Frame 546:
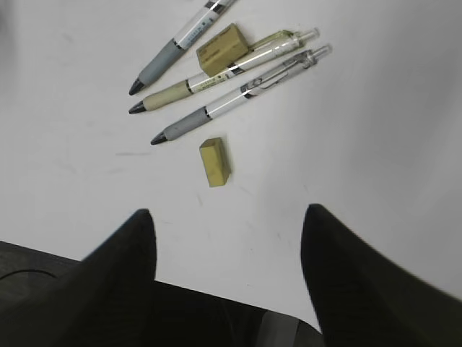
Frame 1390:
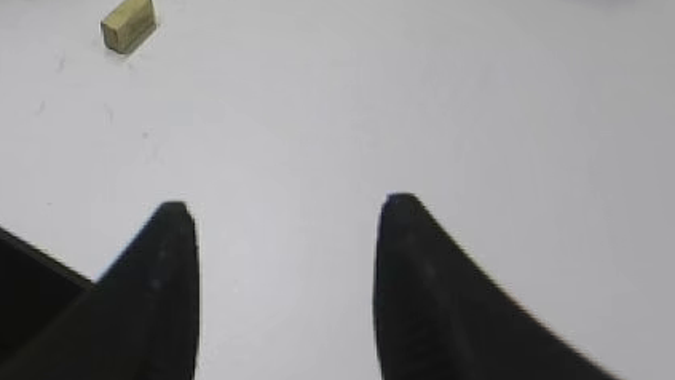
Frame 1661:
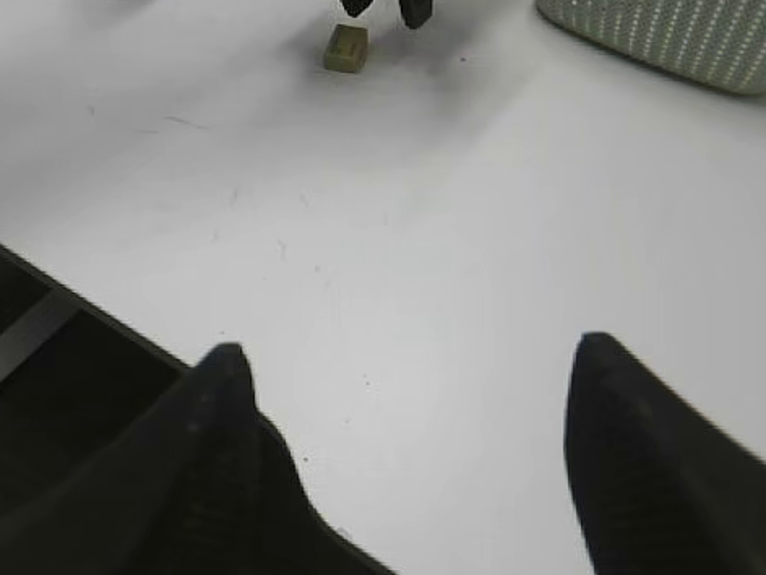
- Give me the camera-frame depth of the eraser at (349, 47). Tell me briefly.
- 504 mm.
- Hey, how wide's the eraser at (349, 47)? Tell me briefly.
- About 27 mm, judging by the image.
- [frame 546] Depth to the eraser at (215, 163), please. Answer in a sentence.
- It's roughly 256 mm from the lens.
